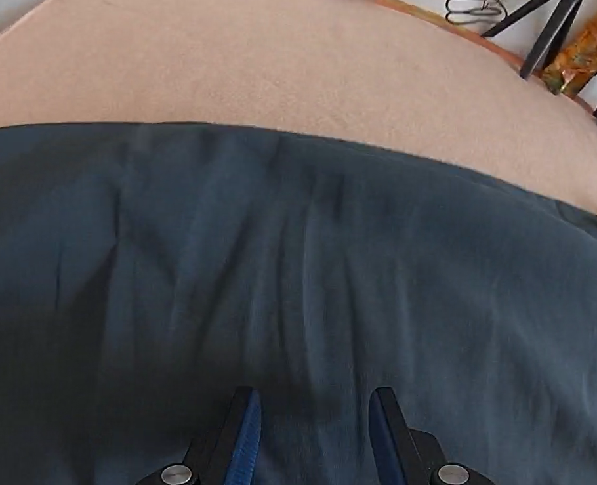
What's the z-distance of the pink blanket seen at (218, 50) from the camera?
10.3 in
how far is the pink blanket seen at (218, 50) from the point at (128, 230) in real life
7.1 in
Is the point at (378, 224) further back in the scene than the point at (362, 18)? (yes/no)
no
